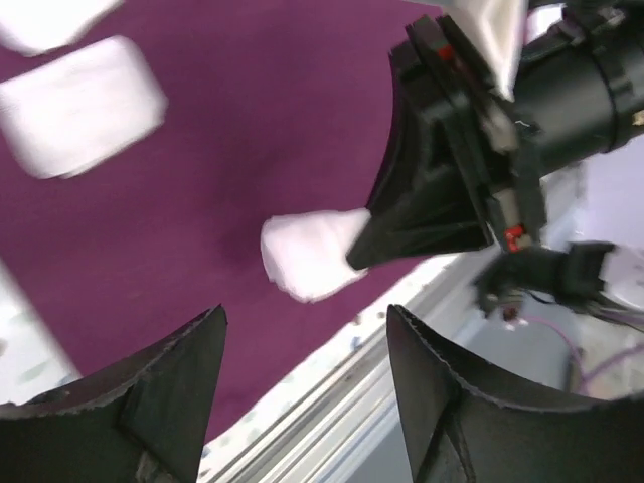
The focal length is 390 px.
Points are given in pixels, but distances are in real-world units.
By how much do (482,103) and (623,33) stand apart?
63 mm

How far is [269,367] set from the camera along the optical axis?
311 mm

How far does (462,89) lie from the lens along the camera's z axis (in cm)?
15.0

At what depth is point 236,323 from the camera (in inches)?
11.28

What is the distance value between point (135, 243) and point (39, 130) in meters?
0.074

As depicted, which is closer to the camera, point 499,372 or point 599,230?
point 499,372

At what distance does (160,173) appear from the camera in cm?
23.5

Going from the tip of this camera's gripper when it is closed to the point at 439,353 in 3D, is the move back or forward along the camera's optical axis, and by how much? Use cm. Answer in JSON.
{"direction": "back", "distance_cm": 5.4}

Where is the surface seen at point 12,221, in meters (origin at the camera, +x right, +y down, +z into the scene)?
(-0.157, -0.011, 0.192)

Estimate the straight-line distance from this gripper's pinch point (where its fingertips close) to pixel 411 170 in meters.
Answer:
0.083

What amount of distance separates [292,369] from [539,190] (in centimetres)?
24.1

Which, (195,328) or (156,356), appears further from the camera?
(195,328)

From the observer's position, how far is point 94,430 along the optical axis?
0.201ft

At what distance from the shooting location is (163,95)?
0.228 meters

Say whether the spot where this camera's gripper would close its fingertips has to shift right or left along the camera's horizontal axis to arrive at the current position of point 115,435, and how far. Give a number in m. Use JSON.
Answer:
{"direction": "left", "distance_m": 0.029}

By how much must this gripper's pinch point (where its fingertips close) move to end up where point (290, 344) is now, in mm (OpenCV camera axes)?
(-23, 58, 175)

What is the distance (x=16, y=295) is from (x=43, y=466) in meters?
0.190

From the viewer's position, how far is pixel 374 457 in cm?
43.1

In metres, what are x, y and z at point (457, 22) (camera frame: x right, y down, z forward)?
(0.050, -0.087, 0.152)

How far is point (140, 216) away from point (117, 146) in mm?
42

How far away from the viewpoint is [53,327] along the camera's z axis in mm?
211

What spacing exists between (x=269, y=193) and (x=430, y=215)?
13.1cm

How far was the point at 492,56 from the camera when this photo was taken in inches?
5.52

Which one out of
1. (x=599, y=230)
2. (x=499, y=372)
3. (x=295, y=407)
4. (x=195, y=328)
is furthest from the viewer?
(x=599, y=230)

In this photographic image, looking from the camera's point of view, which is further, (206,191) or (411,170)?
(206,191)

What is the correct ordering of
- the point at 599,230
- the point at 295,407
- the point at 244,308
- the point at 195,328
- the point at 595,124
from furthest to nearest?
the point at 599,230 → the point at 295,407 → the point at 244,308 → the point at 595,124 → the point at 195,328

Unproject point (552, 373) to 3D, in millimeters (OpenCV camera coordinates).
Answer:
(462, 265, 799)
